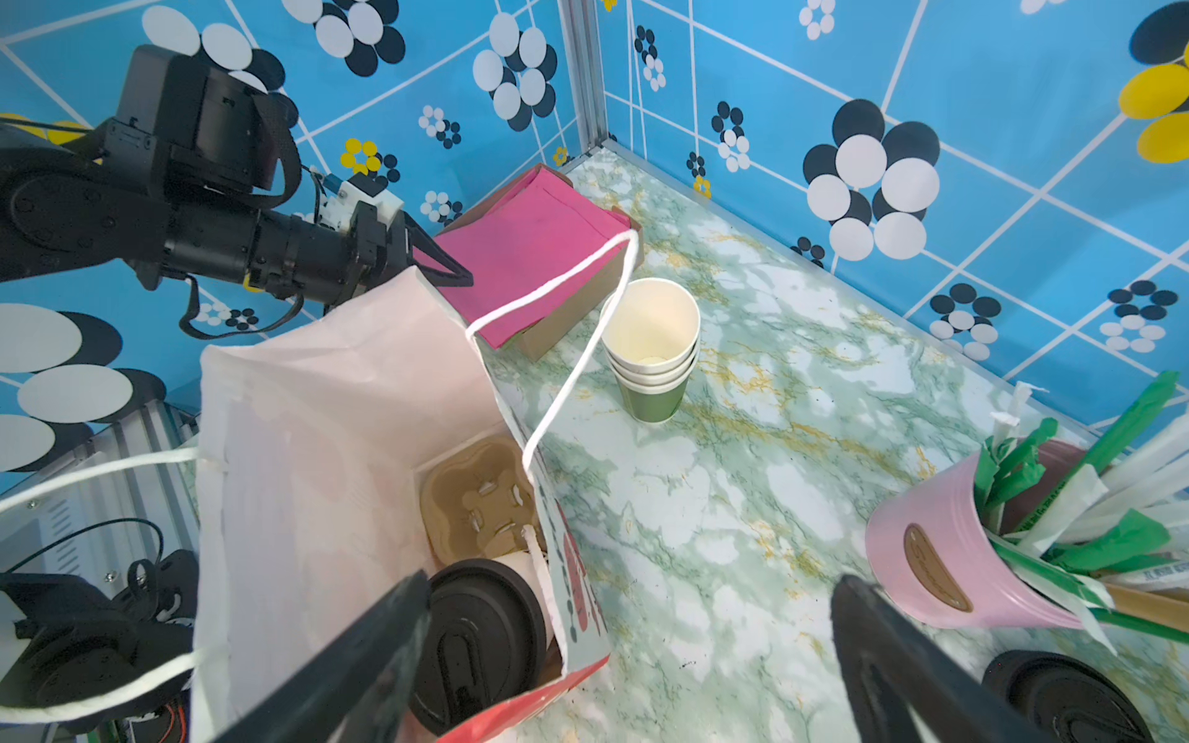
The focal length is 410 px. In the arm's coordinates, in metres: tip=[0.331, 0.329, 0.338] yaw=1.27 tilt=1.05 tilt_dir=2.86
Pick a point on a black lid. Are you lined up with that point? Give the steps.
Black lid: at (485, 641)
Where the gripper would land if lowered vertically: (630, 642)
Error right in the picture ≈ -0.079 m
Error up in the picture ≈ -0.005 m
Picture right, in the arm's axes = (cos(yaw), sin(yaw)) = (cos(1.27), sin(1.27)) = (0.296, 0.955)
Picture up, in the arm's axes = (-sin(yaw), cos(yaw)) = (-0.955, 0.296)
Move = error right × picture right + error up × picture up = -0.079 × (0.296, 0.955) + (-0.005) × (-0.955, 0.296) = (-0.019, -0.077) m
New position = tip + move = (0.331, 0.329) + (-0.019, -0.077) = (0.312, 0.252) m
Distance to move = √((-0.019)² + (-0.077)²) = 0.079 m
Lined up (within 0.02 m)? 0.079 ≥ 0.02, so no
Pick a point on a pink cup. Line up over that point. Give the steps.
Pink cup: at (939, 568)
Where the gripper would land if lowered vertically: (630, 642)
Error right in the picture ≈ 0.216 m
Error up in the picture ≈ 0.040 m
Picture right, in the arm's axes = (cos(yaw), sin(yaw)) = (cos(1.27), sin(1.27)) = (0.296, 0.955)
Picture up, in the arm's axes = (-sin(yaw), cos(yaw)) = (-0.955, 0.296)
Move = error right × picture right + error up × picture up = 0.216 × (0.296, 0.955) + 0.040 × (-0.955, 0.296) = (0.026, 0.218) m
New position = tip + move = (0.331, 0.329) + (0.026, 0.218) = (0.357, 0.547) m
Distance to move = √(0.026² + 0.218²) = 0.220 m
Lined up before the move (within 0.02 m)? 0.220 ≥ 0.02, so no
